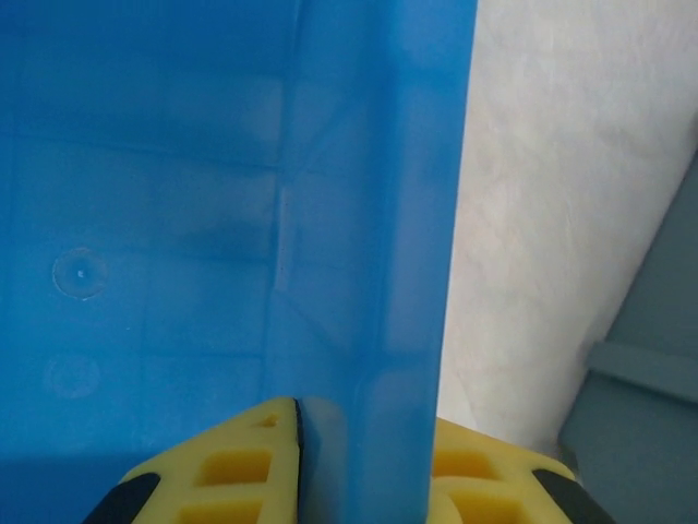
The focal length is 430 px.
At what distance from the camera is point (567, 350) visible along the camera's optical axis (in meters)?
0.201

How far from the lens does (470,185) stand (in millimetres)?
185

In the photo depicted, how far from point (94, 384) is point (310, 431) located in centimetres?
10.0

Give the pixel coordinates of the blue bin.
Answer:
[164, 218]

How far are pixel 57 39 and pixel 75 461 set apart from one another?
13.3 cm

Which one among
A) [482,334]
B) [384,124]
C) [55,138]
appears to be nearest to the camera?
[384,124]

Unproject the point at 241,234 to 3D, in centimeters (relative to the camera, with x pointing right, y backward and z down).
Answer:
(-3.4, -14.3, -1.0)

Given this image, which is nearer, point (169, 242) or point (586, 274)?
point (169, 242)

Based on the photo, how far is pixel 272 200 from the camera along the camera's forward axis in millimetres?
142

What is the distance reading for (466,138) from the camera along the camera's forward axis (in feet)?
0.602

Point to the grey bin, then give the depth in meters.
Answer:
(644, 360), 0.174 meters

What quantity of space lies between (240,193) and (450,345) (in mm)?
108

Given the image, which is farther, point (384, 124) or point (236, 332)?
point (236, 332)

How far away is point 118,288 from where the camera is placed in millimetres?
137

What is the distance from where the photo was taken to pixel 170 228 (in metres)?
0.139

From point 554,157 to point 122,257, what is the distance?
7.30 inches

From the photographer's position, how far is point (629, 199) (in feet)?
0.678

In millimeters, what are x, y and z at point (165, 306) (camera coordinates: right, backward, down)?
(-58, -141, 14)

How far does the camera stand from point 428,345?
0.164 ft
